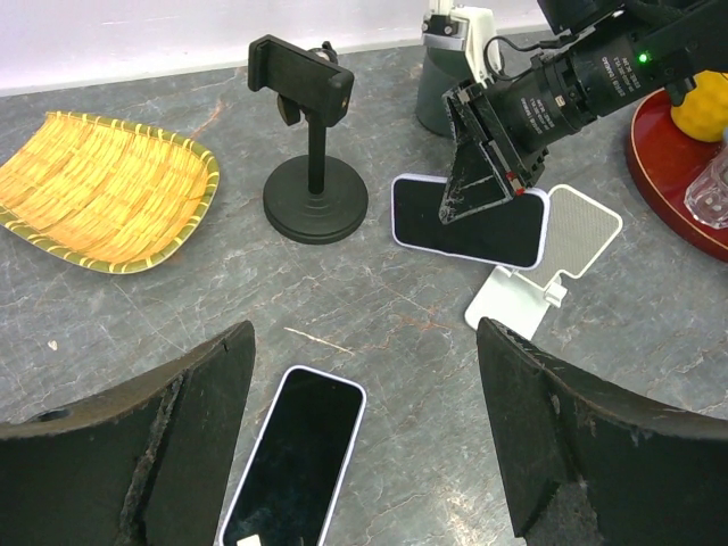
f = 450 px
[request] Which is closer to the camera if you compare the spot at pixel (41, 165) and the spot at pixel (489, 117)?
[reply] The spot at pixel (489, 117).
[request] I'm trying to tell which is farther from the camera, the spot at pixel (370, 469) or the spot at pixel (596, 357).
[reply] The spot at pixel (596, 357).
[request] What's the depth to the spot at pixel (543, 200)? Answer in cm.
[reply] Approximately 36.1 cm.
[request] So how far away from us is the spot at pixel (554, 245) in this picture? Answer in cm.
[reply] Approximately 39.3 cm.
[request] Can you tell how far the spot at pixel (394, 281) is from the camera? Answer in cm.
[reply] Approximately 45.0 cm.
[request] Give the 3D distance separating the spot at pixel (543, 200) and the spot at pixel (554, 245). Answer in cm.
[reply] Approximately 5.2 cm.
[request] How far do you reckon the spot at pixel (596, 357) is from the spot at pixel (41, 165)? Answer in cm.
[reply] Approximately 58.5 cm.
